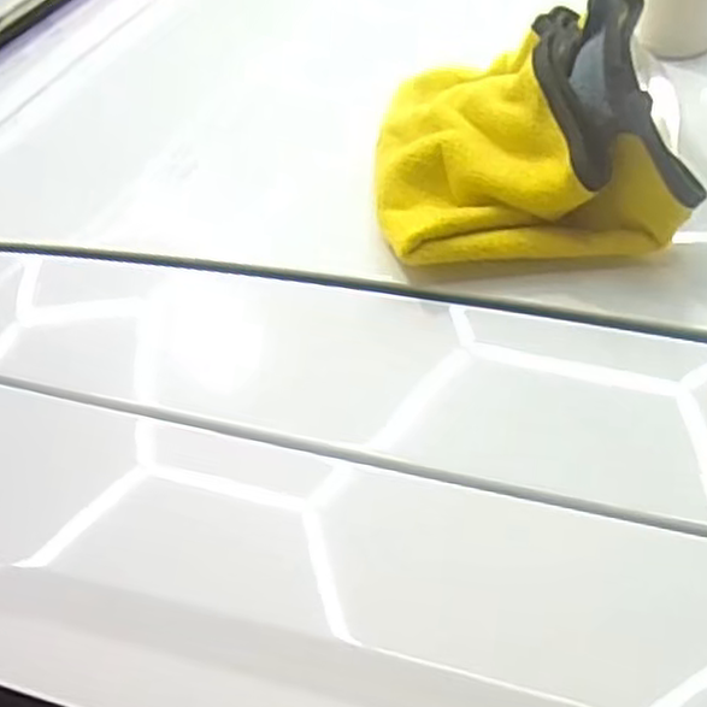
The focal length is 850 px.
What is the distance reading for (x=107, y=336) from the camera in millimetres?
1430

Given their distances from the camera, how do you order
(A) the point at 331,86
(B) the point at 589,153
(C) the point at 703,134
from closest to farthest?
(B) the point at 589,153 < (C) the point at 703,134 < (A) the point at 331,86

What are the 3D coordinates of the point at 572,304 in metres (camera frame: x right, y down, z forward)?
(0.104, -0.023, 0.400)

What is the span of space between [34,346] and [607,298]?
1.004 m

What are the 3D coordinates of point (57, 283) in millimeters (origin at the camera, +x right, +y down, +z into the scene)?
(-454, -106, 1338)

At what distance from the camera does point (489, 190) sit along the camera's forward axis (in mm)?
411

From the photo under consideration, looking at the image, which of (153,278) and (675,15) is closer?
(675,15)

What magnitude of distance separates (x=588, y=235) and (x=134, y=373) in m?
1.163

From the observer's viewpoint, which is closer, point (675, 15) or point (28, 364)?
point (675, 15)

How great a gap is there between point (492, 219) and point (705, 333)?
114 millimetres

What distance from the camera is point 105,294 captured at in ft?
4.634

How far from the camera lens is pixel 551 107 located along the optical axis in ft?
1.326

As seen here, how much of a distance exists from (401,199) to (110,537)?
785 millimetres

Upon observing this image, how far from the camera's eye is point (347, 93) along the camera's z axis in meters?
0.841

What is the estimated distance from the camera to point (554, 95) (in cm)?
40.6

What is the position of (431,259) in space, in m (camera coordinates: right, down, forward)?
(0.038, -0.045, 0.410)

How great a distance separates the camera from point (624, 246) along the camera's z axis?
408 millimetres

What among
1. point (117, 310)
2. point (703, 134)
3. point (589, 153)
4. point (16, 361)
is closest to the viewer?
point (589, 153)

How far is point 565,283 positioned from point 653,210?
5.4 centimetres

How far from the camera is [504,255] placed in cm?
41.0

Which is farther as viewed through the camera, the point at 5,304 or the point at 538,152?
the point at 5,304

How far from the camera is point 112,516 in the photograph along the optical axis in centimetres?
108.8

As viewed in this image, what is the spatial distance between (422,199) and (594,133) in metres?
0.097
